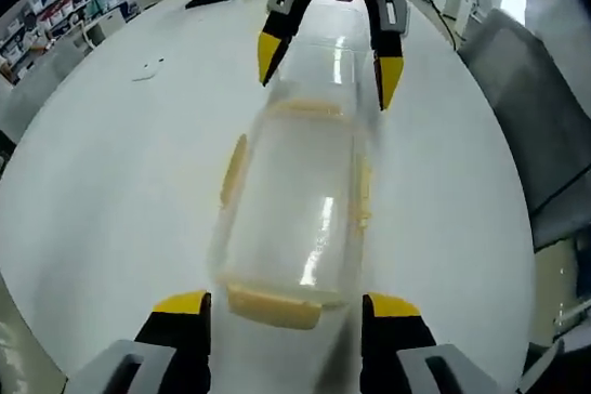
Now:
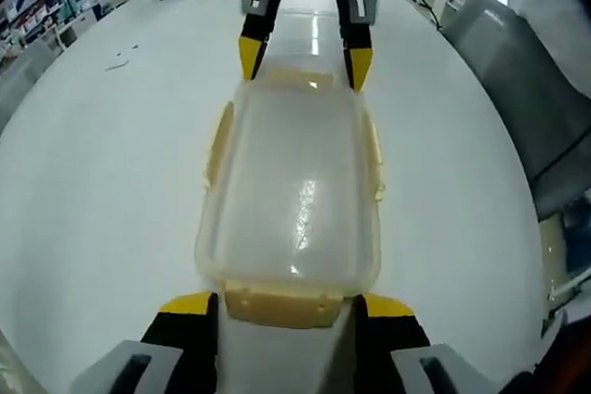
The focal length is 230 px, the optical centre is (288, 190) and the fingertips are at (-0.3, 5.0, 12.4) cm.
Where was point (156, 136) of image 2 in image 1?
[179, 152]
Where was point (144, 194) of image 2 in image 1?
[165, 204]
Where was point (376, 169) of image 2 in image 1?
[361, 201]
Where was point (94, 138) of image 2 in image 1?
[120, 146]
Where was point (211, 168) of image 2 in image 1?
[225, 189]
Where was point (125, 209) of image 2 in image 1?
[146, 215]
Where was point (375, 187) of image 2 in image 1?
[360, 216]
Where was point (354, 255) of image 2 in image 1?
[336, 270]
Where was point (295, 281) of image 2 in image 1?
[286, 287]
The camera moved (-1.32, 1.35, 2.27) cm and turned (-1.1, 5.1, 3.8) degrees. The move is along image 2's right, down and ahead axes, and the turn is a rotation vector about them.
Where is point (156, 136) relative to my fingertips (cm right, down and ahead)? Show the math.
Match in image 1: (179, 152)
Lens distortion: too large to triangulate
Depth ≈ 17.7 cm
Right of the camera ≈ -11.8 cm
Down from the camera ≈ -4.8 cm
From the fingertips = (right, down, depth) - fingertips = (-11.8, -4.8, 17.7) - (-0.3, 5.0, 12.4) = (-11.5, -9.8, 5.3) cm
Between the fingers? no
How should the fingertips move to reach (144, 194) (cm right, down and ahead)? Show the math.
Match in image 1: (165, 204)
Lens distortion: too large to triangulate
Depth ≈ 15.2 cm
Right of the camera ≈ -11.1 cm
Down from the camera ≈ 0.3 cm
From the fingertips = (right, down, depth) - fingertips = (-11.1, 0.3, 15.2) - (-0.3, 5.0, 12.4) = (-10.8, -4.7, 2.8) cm
Between the fingers? no
